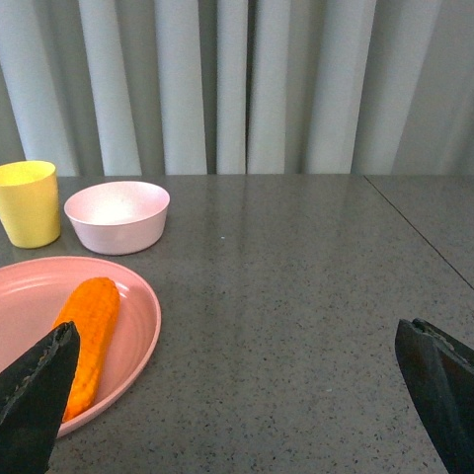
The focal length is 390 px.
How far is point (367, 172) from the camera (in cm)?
66.8
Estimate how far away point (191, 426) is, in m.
0.254
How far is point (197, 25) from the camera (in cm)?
53.6
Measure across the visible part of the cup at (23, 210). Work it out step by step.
Physical size ~ 10.2 cm
Edges: (17, 162), (29, 247)
Size in the image = sqrt((29 - 17)**2 + (247 - 162)**2) = 86 px
